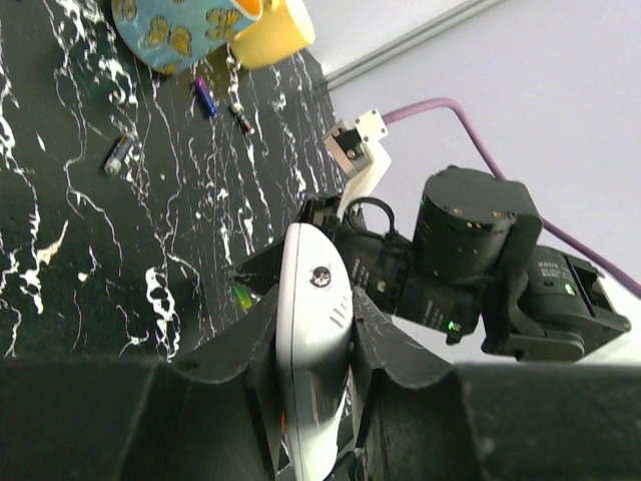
**Question:** Give me the depth of point (324, 290).
**Answer:** 0.10 m

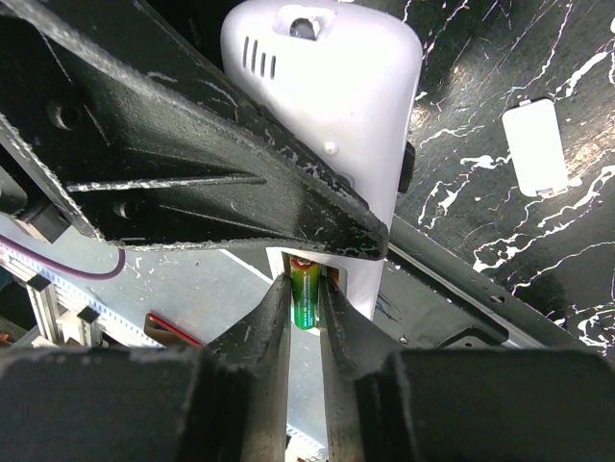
**Question:** Give me the depth of point (550, 109).
**Answer:** 0.22 m

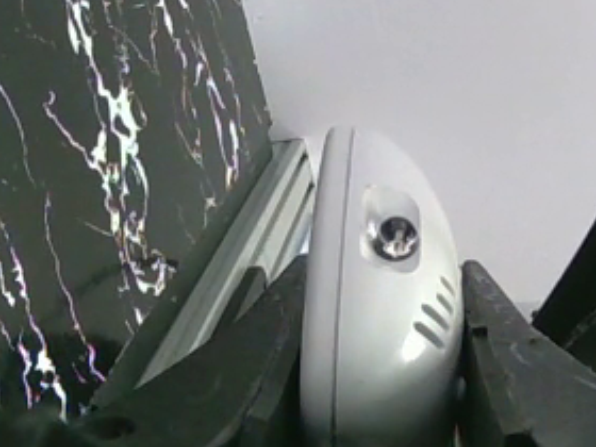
**Question:** Give me the depth of point (150, 109).
**Answer:** 0.46 m

